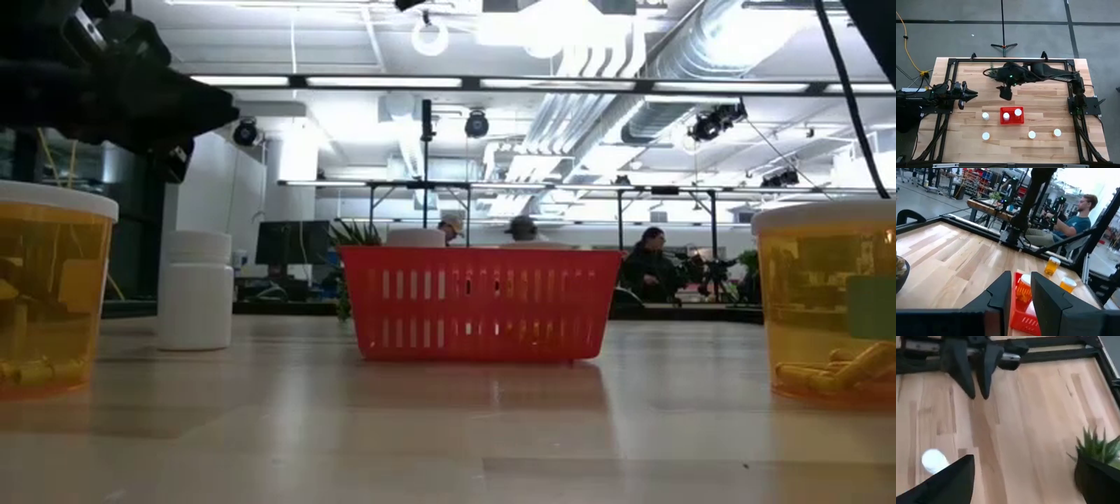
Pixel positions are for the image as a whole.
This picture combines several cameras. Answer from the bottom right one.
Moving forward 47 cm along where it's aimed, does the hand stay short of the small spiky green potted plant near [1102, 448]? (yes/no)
No.

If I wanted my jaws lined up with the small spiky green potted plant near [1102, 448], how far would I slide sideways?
15 cm to the right.

